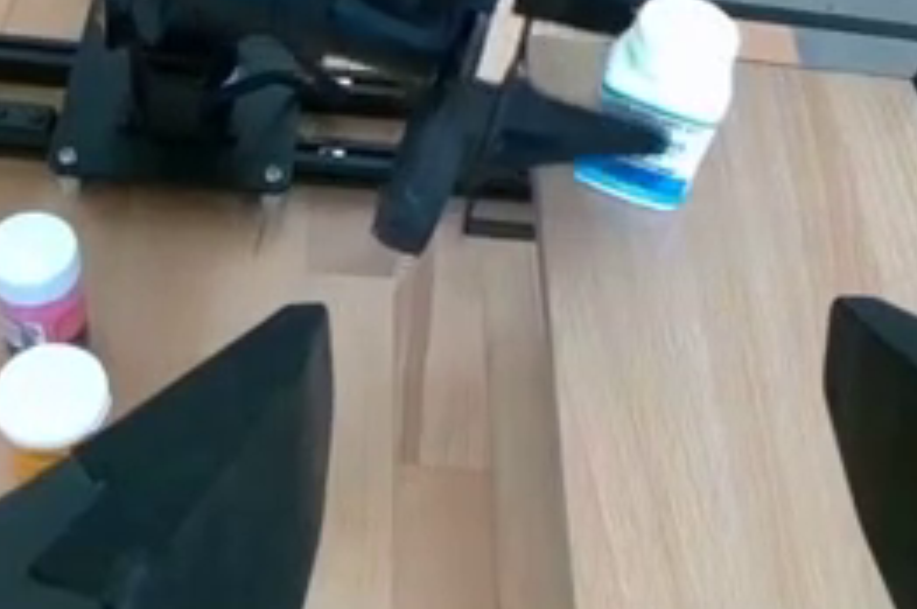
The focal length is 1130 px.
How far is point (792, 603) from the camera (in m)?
0.37
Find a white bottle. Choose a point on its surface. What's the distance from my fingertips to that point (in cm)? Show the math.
Where the fingertips would meet: pixel (595, 350), depth ~ 10.9 cm
White bottle: pixel (673, 57), depth ~ 42.6 cm
Ahead = object depth - fingertip depth = 42.6 - 10.9 = 31.7 cm
Right of the fingertips ~ 6.0 cm
Down from the fingertips ~ -5.6 cm
Distance = sqrt(ahead**2 + right**2 + down**2) = sqrt(31.7**2 + 6.0**2 + (-5.6)**2) = 32.7 cm
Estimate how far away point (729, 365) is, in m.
0.42
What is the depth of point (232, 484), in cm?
7.3
